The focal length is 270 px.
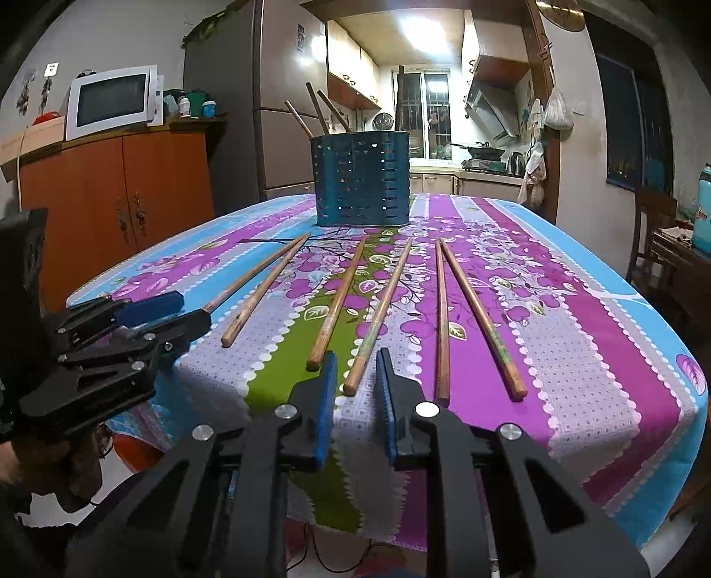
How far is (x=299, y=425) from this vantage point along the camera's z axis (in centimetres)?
7.3

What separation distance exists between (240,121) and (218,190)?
1.115 ft

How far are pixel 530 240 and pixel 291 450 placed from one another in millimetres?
386

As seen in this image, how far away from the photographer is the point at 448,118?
9.763ft

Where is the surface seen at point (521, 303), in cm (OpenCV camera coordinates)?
(12.2, 0.7, 17.6)

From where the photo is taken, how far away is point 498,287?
0.20 meters

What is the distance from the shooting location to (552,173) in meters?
1.12

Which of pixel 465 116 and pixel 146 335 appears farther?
pixel 465 116

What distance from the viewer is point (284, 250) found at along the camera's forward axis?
303 mm

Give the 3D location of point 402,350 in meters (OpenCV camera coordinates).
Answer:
(0.024, 0.030, 0.143)

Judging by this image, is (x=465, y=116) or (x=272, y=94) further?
(x=465, y=116)

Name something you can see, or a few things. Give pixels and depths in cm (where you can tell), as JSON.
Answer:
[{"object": "refrigerator", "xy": [253, 102], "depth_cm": 83.9}, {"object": "holder", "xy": [361, 178], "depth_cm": 36.0}, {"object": "microwave", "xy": [111, 100]}, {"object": "orange cabinet", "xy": [120, 196]}, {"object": "chopsticks", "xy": [378, 311], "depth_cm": 16.9}]

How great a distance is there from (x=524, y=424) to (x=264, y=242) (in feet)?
1.15

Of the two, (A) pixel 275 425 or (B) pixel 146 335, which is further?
(B) pixel 146 335

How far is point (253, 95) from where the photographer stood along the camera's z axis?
2.706 ft

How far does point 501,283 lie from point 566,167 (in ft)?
4.93

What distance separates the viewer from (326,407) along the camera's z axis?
0.273ft

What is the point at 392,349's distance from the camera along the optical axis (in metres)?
0.14
